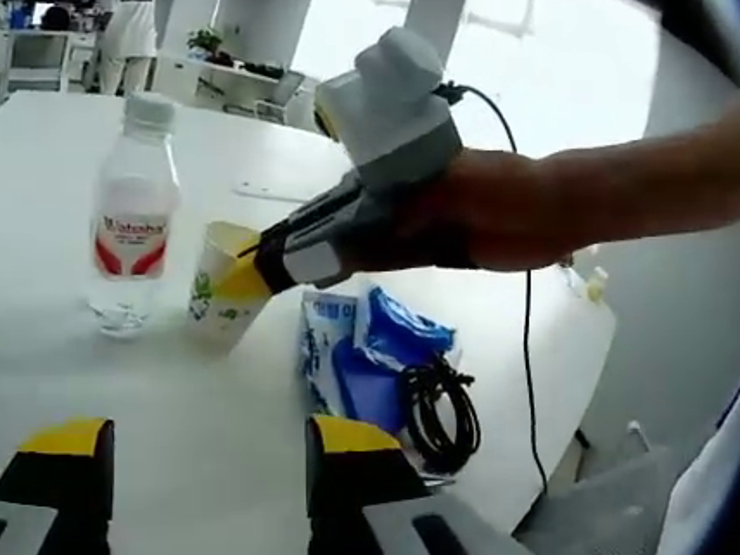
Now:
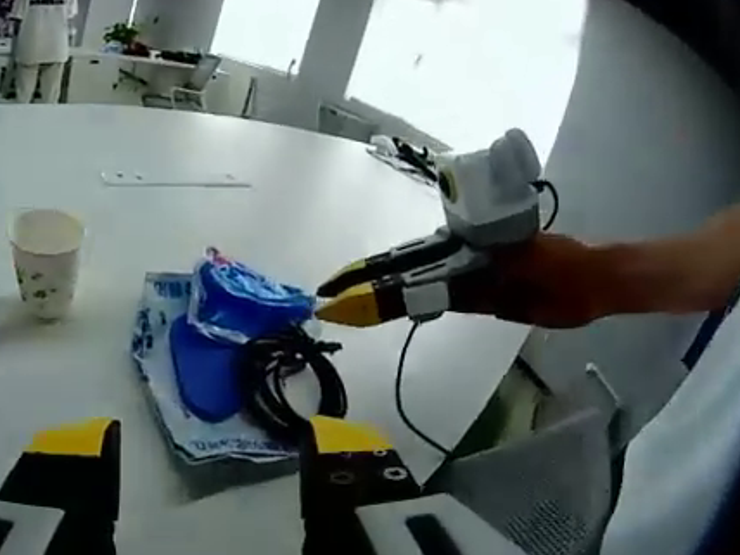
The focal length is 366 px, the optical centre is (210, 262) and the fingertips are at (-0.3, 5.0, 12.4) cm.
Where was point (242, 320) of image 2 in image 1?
[398, 348]
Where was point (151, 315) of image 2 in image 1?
[315, 335]
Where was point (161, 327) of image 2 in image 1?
[325, 348]
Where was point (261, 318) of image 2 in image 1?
[414, 348]
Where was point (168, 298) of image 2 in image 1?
[327, 319]
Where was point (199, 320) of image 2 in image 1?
[366, 345]
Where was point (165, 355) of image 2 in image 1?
[331, 377]
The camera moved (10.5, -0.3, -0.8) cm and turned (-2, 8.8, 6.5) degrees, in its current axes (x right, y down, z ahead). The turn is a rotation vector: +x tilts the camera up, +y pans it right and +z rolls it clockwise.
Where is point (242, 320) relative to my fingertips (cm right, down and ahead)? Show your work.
In image 1: (398, 348)
Lens distortion: too large to triangulate
Estimated depth ≈ 33.7 cm
Right of the camera = (x − centre x) × depth ÷ focal length = (242 − 210) × 33.7 ÷ 366 = 2.9 cm
Down from the camera = (y − centre y) × depth ÷ focal length = (320 − 262) × 33.7 ÷ 366 = 5.3 cm
From the fingertips = (right, down, depth) − fingertips = (2.9, 5.3, 33.7) − (-0.3, 5.0, 12.4) = (3.2, 0.3, 21.3) cm
Is that point where the fingertips would close? no
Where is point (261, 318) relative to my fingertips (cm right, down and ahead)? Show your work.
In image 1: (414, 348)
Lens distortion: too large to triangulate
Estimated depth ≈ 34.3 cm
Right of the camera ≈ 4.9 cm
Down from the camera ≈ 5.4 cm
From the fingertips = (right, down, depth) − fingertips = (4.9, 5.4, 34.3) − (-0.3, 5.0, 12.4) = (5.2, 0.4, 21.9) cm
Is that point where the fingertips would close? no
